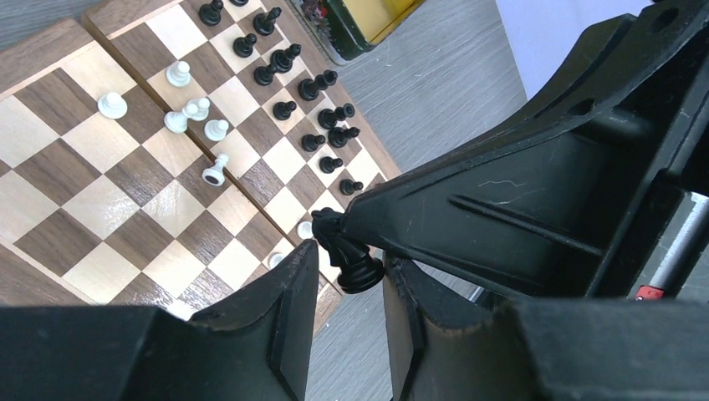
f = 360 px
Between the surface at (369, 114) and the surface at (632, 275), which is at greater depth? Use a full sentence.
Of the surface at (369, 114) and the surface at (632, 275), the one sitting further away is the surface at (369, 114).
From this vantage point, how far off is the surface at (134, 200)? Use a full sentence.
Relative to the camera, the surface at (134, 200) sits at a depth of 24.1 centimeters.
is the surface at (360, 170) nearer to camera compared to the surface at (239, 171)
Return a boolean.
false
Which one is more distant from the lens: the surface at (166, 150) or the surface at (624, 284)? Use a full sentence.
As for the surface at (166, 150) and the surface at (624, 284), the farther away is the surface at (166, 150).
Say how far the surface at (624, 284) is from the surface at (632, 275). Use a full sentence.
A string stretched from the surface at (624, 284) to the surface at (632, 275) would measure 0.3 centimeters.
